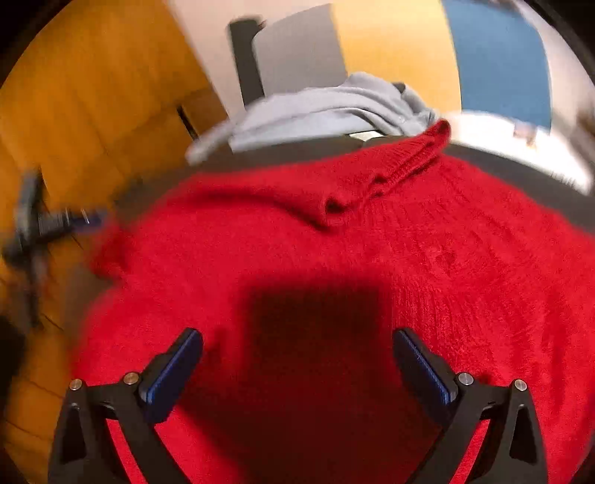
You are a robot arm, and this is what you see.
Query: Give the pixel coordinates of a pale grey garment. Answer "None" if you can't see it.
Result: (x=327, y=108)
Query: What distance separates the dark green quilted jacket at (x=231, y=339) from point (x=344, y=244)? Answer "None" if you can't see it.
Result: None
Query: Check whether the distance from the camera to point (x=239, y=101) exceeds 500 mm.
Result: Yes
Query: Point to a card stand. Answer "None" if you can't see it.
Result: None
